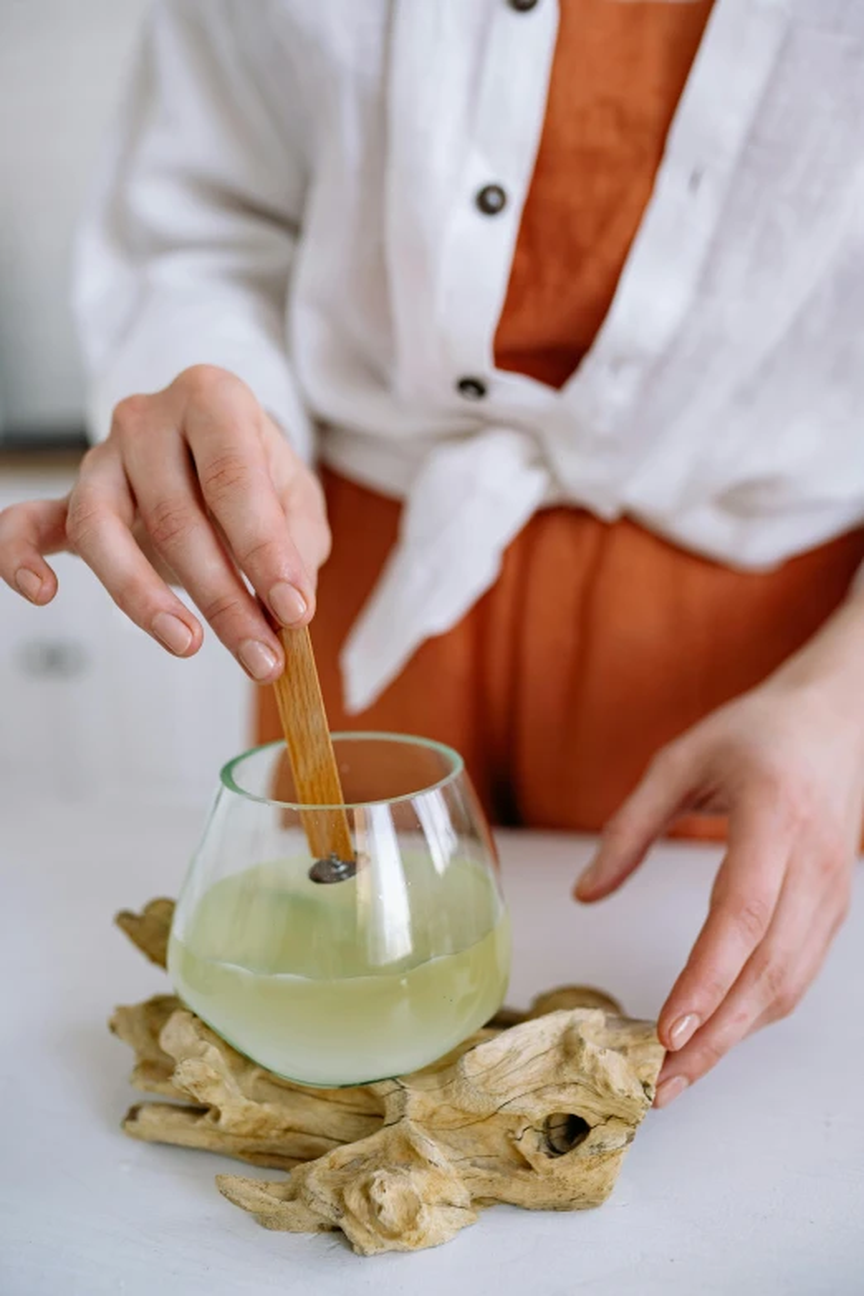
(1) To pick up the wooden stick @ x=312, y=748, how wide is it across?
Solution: 1.6 centimetres
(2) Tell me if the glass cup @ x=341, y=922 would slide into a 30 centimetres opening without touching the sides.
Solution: yep
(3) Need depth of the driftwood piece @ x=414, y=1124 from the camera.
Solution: 62.8 centimetres
